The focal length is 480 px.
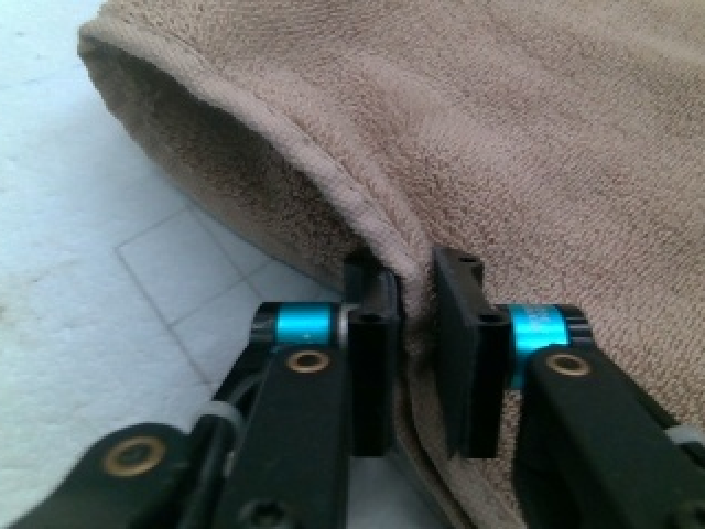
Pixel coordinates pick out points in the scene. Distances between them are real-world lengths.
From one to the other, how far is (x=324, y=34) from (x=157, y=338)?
83 millimetres

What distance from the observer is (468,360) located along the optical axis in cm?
7.3

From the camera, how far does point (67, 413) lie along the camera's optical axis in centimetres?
9.3

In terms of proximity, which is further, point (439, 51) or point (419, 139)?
point (439, 51)

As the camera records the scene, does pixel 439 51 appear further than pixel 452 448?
Yes

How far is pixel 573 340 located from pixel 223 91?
7.3 cm

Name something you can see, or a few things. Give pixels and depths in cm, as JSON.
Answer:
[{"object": "brown towel", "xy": [558, 142], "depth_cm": 12.7}]

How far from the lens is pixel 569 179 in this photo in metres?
0.120

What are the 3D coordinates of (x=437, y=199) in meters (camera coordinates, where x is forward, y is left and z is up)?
(0.105, -0.019, 0.014)

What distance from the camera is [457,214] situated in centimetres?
10.4

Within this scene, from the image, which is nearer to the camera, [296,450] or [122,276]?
[296,450]

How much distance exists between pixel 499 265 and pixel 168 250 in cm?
7.5

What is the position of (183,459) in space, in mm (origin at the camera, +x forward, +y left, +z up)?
(57, 20, -23)

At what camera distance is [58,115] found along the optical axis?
124mm

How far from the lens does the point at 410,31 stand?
0.448 ft

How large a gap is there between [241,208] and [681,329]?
96 millimetres

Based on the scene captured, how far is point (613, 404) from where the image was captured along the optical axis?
60 mm

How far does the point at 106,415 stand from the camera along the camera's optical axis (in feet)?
0.308
